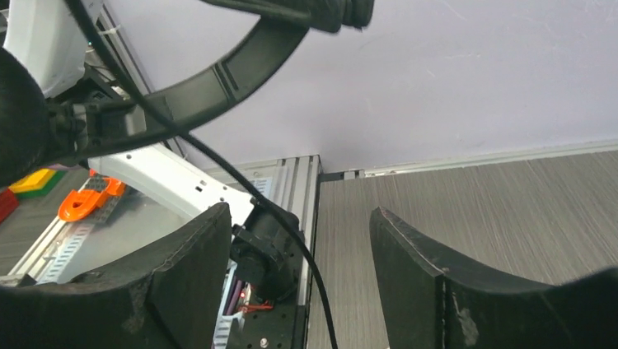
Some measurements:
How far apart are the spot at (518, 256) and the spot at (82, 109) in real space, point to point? 52.3 cm
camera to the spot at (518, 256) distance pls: 48.1 cm
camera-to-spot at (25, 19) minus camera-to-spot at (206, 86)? 11.9 cm
